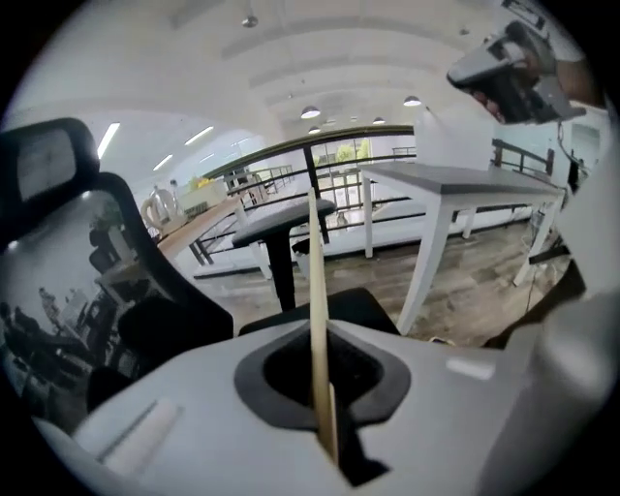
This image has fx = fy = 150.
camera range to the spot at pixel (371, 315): 38 centimetres
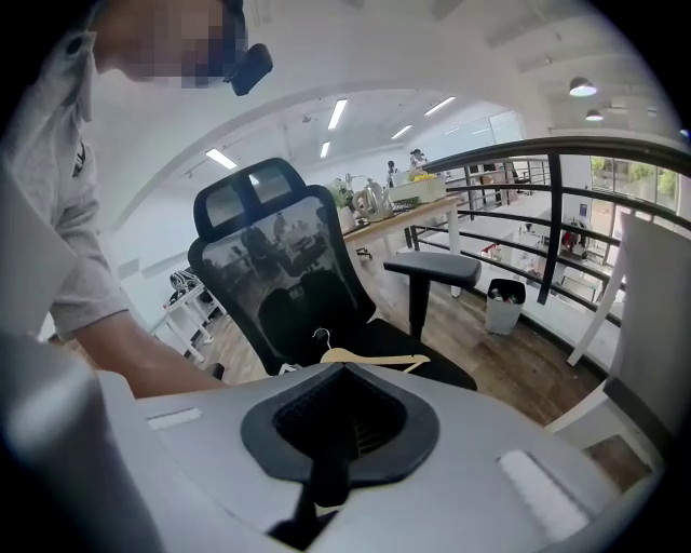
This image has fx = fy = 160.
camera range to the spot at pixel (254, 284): 48 centimetres
